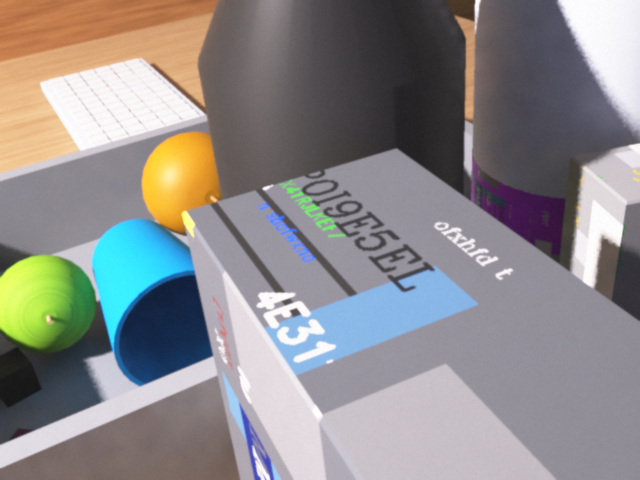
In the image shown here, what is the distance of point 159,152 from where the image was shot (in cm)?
48.5

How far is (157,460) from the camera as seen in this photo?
13.94 inches

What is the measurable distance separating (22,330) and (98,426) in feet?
0.472

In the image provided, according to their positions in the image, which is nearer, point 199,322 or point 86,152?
point 199,322

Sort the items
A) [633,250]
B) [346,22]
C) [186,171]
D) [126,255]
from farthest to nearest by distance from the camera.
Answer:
[186,171] → [126,255] → [633,250] → [346,22]

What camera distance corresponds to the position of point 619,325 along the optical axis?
0.135 m

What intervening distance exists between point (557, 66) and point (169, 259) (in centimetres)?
24.2

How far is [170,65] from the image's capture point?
3.169 feet

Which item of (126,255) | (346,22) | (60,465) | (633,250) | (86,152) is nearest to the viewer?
(346,22)

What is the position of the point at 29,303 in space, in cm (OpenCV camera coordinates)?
(-17.2, 3.8, 44.2)

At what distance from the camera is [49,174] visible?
1.846 feet

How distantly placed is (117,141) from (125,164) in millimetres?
19

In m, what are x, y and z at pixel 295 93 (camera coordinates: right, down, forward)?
(-0.007, -0.041, 0.211)

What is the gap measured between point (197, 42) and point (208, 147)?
605mm

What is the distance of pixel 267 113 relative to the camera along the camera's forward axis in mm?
217

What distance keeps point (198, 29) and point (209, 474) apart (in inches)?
33.15

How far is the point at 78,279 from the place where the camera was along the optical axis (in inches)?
18.14

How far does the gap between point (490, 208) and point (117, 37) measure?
2.942 ft

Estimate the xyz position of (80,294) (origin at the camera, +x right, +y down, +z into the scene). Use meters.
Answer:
(-0.147, 0.033, 0.458)

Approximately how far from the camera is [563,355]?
0.130 metres

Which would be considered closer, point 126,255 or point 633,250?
point 633,250

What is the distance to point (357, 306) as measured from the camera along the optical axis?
0.147m
